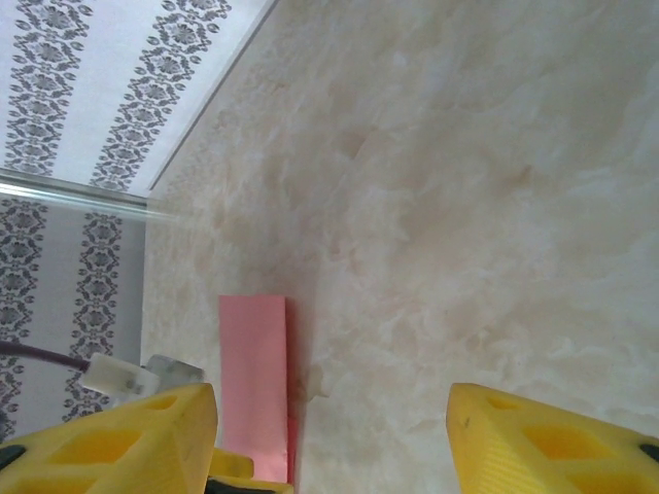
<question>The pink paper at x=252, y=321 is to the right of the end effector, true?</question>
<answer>no</answer>
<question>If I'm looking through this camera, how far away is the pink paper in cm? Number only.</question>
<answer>38.2</answer>
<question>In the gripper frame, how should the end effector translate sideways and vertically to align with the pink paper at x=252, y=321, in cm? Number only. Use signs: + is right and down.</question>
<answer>[-7.2, 15.4]</answer>
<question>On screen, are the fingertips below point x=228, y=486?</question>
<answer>no</answer>
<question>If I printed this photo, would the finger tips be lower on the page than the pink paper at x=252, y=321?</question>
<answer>yes</answer>
